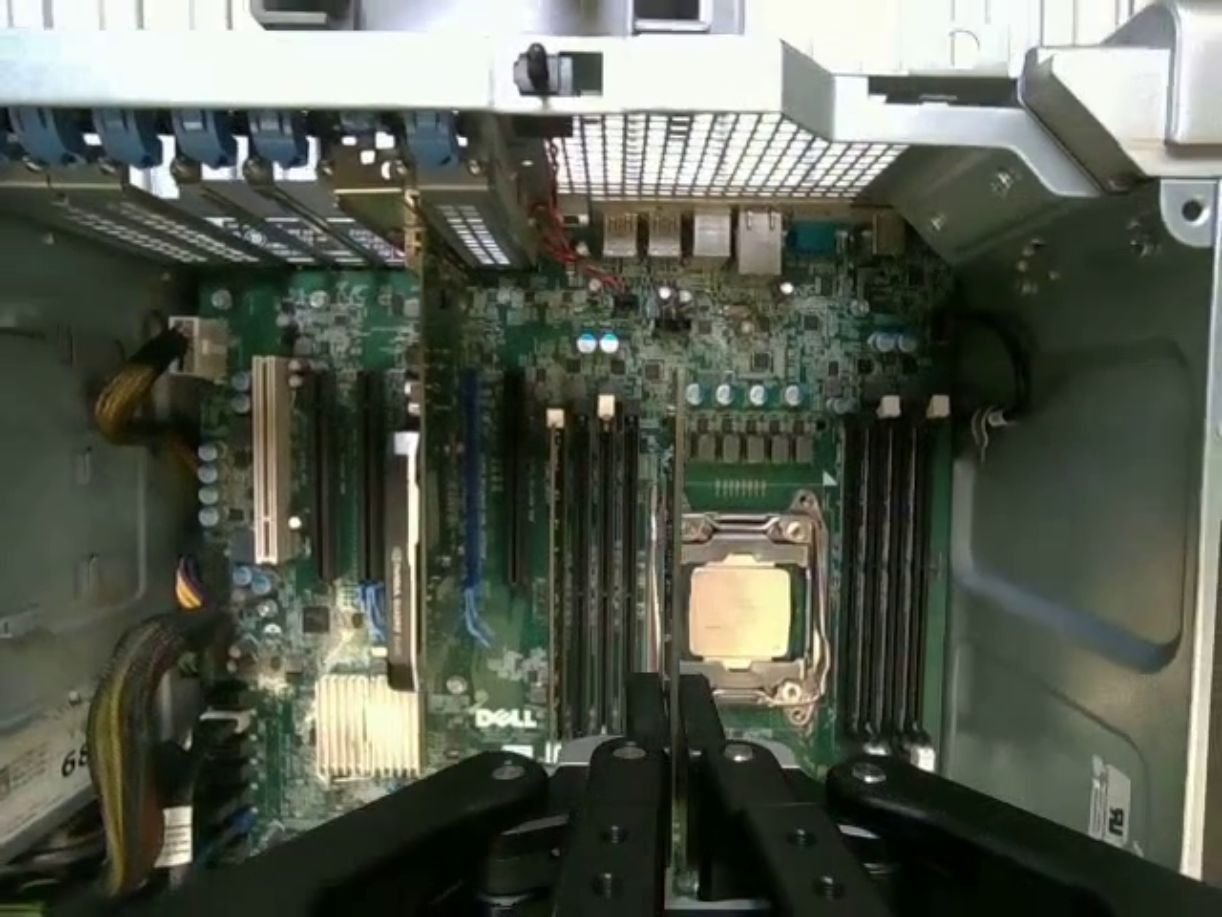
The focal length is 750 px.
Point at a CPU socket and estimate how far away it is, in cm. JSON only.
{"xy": [753, 635], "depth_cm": 31.8}
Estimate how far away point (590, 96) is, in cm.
16.6
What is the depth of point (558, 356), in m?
0.319
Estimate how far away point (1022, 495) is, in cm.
27.4
